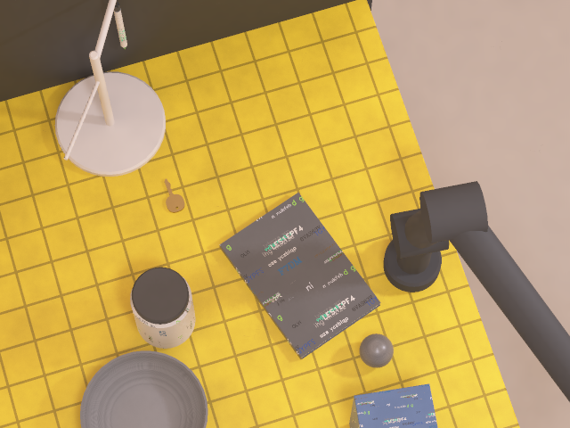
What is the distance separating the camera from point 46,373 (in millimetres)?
2480

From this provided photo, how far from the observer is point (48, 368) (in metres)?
2.482

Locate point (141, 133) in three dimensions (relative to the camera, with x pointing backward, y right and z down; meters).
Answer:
(-2.576, -0.202, -0.113)

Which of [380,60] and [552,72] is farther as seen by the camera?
[552,72]

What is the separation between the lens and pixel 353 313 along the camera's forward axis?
2.494 m

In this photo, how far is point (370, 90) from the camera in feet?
8.570

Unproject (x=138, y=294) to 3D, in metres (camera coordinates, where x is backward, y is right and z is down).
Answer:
(-2.377, -0.190, 0.105)

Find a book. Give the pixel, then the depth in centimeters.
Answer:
(299, 275), 251.0 centimeters

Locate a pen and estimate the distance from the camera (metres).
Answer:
[120,26], 2.469 metres

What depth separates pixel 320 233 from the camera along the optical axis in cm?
253.0

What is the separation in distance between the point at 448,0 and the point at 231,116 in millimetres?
1147

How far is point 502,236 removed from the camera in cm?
347.9

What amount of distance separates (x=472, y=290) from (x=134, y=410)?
3.733ft

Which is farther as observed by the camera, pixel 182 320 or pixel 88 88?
pixel 88 88

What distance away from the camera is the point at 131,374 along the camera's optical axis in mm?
2467

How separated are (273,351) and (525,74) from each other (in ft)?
4.210

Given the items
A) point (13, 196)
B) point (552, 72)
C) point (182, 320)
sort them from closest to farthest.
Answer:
point (182, 320) → point (13, 196) → point (552, 72)

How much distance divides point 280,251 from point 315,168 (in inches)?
5.37

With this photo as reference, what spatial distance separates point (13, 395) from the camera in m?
2.470
